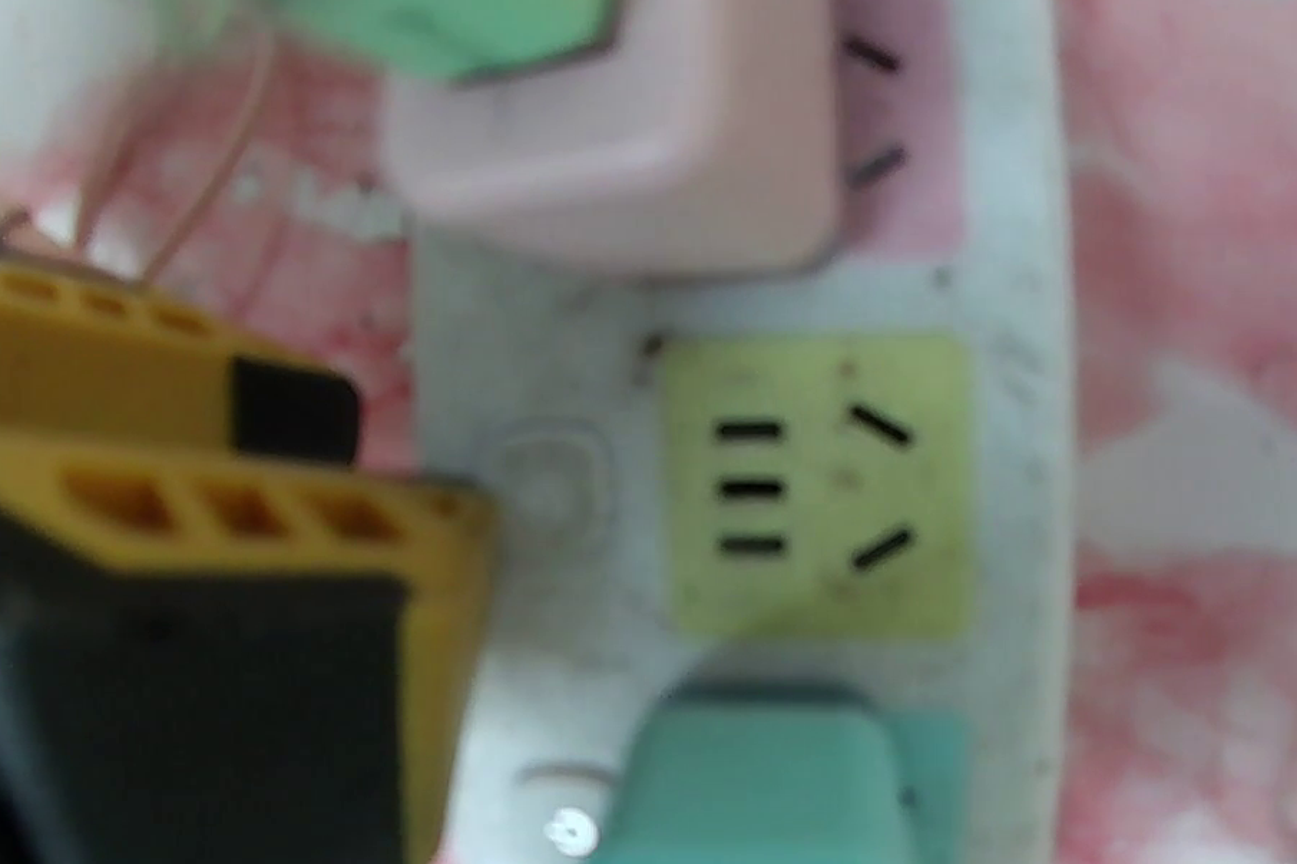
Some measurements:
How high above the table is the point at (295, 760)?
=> 78 mm
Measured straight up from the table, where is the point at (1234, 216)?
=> 0 mm
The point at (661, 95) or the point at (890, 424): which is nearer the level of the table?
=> the point at (890, 424)
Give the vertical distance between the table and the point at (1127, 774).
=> 0 mm
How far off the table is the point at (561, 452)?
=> 31 mm
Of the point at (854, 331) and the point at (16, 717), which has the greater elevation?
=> the point at (16, 717)
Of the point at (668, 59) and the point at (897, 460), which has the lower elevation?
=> the point at (897, 460)
